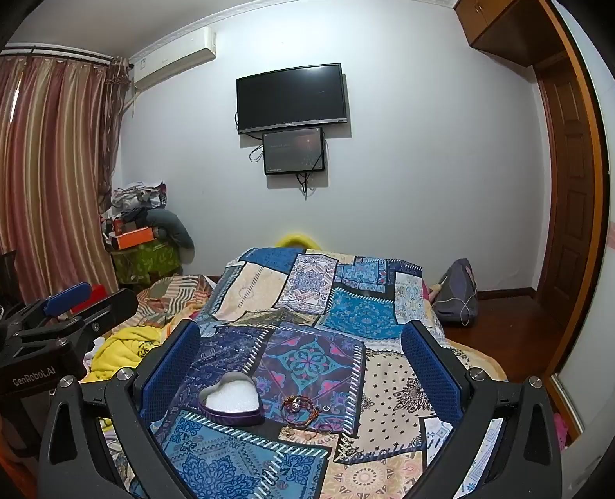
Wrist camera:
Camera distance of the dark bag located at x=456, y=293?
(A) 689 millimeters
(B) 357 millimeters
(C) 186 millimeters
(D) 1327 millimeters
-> (D)
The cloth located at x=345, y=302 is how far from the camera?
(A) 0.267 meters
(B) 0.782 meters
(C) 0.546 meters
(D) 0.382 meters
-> (B)
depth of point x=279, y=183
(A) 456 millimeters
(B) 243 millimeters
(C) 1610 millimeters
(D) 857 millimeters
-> (C)
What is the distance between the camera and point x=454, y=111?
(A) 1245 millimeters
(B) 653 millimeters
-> (A)
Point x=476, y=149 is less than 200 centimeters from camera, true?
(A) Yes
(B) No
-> (A)
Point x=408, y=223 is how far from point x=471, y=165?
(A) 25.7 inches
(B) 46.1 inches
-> (A)
